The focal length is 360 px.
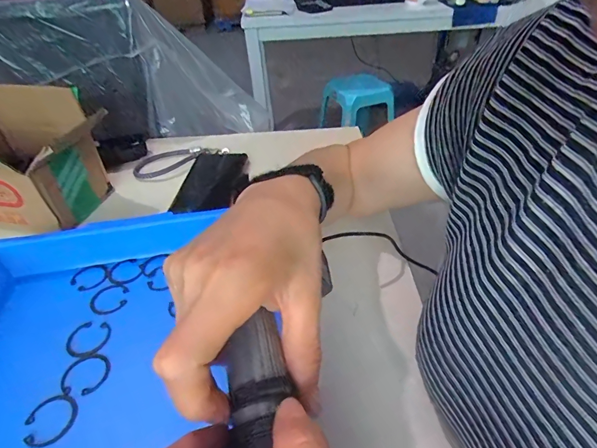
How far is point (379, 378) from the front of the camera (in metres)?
0.292

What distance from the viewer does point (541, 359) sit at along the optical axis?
0.547ft

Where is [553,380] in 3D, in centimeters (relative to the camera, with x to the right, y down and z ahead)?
(11.2, 6.9, 16.0)

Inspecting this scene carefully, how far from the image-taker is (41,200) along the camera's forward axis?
413mm

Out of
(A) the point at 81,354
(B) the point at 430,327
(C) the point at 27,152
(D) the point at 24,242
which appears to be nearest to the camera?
(B) the point at 430,327

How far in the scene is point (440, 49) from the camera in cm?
211.2

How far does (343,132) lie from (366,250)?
0.308m

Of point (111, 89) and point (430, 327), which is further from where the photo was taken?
point (111, 89)

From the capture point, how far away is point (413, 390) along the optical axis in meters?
0.282

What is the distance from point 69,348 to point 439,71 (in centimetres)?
223.2

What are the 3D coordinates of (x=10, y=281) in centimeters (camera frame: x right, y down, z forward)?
(-28.8, 5.7, 36.4)

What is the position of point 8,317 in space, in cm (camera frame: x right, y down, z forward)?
(-27.8, 9.0, 34.9)

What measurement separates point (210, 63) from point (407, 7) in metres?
1.196

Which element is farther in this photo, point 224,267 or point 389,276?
point 389,276

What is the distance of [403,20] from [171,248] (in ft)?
5.093

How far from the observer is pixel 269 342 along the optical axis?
18.5 cm

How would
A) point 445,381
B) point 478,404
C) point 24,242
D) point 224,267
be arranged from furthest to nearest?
point 24,242
point 445,381
point 478,404
point 224,267

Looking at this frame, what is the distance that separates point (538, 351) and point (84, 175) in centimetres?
49.2

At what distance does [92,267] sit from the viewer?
39.4 centimetres

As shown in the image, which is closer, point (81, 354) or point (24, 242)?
point (81, 354)

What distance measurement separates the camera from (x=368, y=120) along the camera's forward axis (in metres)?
1.730

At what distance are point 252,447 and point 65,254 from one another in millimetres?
323

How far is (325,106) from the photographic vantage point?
186.9 cm
